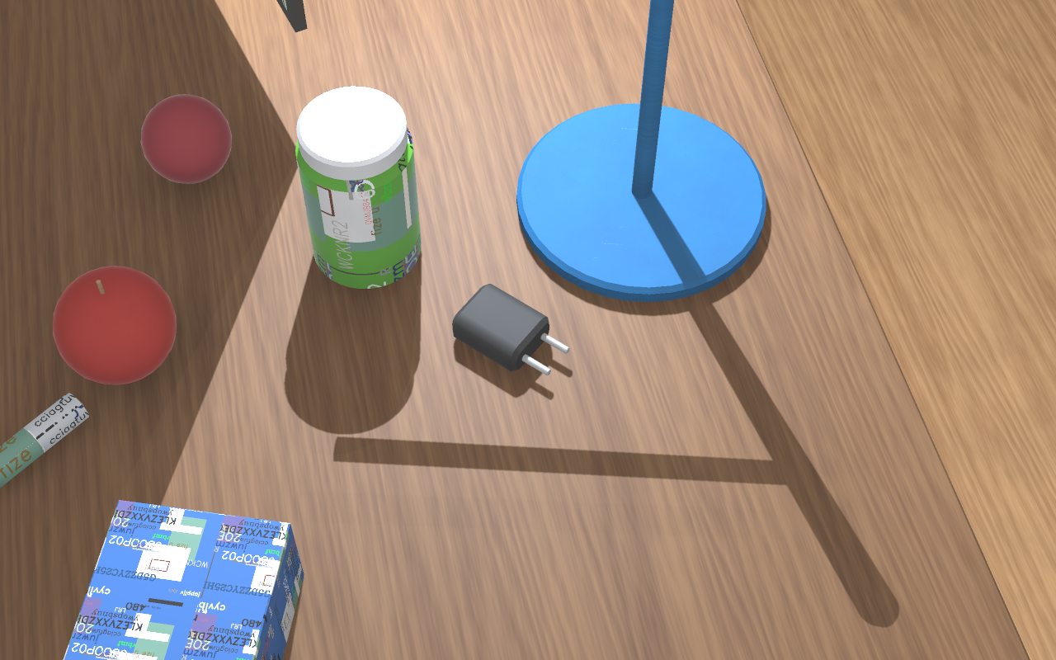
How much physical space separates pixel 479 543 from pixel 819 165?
1.311 m

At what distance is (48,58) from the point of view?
101.7cm

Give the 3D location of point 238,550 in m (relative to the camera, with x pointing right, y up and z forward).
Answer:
(-0.145, -0.110, 0.734)

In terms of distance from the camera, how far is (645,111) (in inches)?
34.12

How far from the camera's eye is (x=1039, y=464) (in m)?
1.730

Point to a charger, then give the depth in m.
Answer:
(503, 329), 0.861 m

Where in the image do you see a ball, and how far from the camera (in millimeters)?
(186, 139), 909 millimeters

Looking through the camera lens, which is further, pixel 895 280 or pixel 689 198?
pixel 895 280

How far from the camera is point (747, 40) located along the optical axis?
1033mm

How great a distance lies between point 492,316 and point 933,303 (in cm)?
113.4

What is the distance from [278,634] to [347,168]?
0.254 m

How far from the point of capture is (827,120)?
204.6cm

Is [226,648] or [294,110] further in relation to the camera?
[294,110]

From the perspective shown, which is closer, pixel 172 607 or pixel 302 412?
pixel 172 607

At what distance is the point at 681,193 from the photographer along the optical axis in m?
0.933

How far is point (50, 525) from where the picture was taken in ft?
2.656

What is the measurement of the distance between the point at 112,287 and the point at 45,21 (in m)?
0.309

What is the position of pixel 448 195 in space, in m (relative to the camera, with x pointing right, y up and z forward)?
(-0.052, 0.087, 0.949)

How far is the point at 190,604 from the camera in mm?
717
